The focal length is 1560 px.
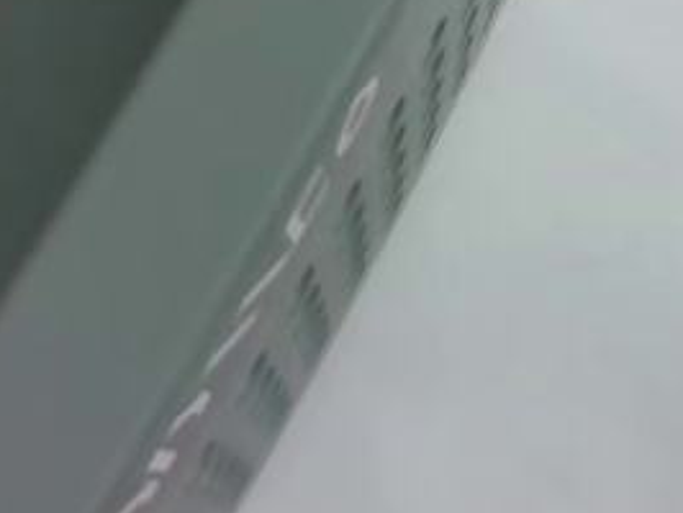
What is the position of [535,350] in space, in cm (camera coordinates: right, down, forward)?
(3.0, 1.4, 23.8)

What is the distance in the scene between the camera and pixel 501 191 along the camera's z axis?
0.798 feet

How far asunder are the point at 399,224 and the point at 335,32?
15.7 cm

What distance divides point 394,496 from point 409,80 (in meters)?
0.089

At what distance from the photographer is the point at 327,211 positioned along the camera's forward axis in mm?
150

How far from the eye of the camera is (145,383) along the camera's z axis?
82 mm

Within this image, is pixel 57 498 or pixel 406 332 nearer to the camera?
pixel 57 498

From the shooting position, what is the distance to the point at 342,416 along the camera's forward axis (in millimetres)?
237

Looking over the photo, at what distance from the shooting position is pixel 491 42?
24.8 cm

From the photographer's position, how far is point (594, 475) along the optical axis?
0.767 feet

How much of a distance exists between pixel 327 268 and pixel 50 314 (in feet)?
0.300

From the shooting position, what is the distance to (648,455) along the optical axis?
234 mm

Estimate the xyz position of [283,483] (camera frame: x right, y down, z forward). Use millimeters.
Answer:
(-9, 34, 235)

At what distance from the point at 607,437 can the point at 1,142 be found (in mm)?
104

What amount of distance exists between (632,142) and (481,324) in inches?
1.48

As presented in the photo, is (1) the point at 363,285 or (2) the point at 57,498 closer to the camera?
(2) the point at 57,498

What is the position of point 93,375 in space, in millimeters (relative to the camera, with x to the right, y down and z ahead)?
(-13, 6, 81)

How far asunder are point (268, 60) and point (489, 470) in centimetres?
15.8

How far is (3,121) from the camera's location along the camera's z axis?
246mm

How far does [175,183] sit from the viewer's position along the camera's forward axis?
0.274ft

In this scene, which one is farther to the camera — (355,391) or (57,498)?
(355,391)
